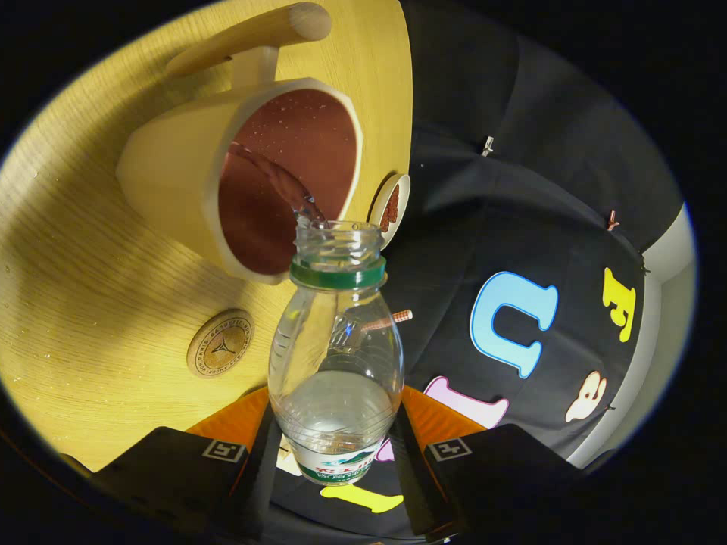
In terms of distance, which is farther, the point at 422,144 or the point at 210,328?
the point at 422,144

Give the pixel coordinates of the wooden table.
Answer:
(73,288)

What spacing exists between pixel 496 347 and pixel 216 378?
2.175 ft

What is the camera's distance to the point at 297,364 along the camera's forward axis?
0.09 metres

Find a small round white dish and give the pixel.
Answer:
(391,203)

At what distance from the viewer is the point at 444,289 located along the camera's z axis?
673 mm

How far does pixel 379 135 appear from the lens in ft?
1.27

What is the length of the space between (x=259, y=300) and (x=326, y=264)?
229mm

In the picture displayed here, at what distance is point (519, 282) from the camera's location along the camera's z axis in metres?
0.66

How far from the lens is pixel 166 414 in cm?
17.2

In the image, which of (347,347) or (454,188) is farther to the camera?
(454,188)

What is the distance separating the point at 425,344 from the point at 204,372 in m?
0.53

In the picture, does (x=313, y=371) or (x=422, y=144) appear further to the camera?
(x=422, y=144)

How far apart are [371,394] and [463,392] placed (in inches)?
24.48

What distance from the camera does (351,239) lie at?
0.08 m

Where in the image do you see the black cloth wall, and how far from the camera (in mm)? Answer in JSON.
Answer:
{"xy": [528, 227], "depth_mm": 735}

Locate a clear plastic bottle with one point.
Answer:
[336,356]

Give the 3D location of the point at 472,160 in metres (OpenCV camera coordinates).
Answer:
(0.433, -0.500, 0.808)

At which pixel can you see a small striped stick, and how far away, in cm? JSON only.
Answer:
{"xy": [385, 322], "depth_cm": 9.4}

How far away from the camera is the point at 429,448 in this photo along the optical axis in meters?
0.07

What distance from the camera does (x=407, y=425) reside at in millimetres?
89

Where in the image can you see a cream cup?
(239,178)

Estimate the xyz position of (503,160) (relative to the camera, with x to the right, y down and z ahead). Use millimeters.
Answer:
(566, -508, 775)
